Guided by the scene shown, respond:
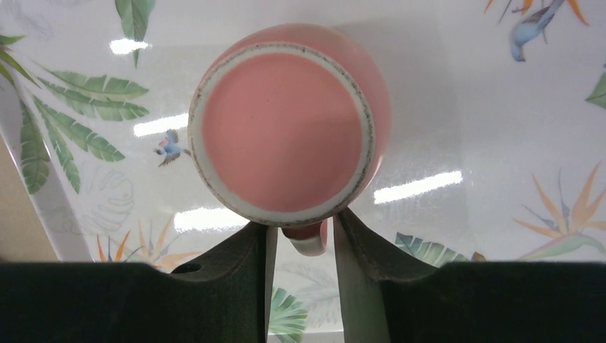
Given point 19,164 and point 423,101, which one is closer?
point 423,101

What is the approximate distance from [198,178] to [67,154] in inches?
3.91

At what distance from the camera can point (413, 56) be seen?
177 millimetres

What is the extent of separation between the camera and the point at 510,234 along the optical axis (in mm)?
205

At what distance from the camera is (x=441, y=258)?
0.21 m

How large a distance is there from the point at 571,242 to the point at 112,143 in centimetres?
31.8

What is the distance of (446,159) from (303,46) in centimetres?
14.3

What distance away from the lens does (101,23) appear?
7.49 inches

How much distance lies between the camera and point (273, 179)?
0.295 feet

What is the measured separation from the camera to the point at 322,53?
8.3 cm

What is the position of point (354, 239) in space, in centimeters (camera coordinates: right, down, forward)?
(1.4, 1.9, 9.7)

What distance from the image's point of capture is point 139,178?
0.722ft

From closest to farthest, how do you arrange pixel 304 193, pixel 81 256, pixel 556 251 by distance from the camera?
pixel 304 193 < pixel 556 251 < pixel 81 256

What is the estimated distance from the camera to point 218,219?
0.22 m

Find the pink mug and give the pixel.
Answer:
[285,128]

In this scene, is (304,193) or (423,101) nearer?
(304,193)

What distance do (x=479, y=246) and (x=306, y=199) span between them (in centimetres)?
17.1

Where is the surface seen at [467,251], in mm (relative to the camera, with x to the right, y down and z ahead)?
(109, 51, 212)

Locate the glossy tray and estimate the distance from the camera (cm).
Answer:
(465,107), 18.3 cm
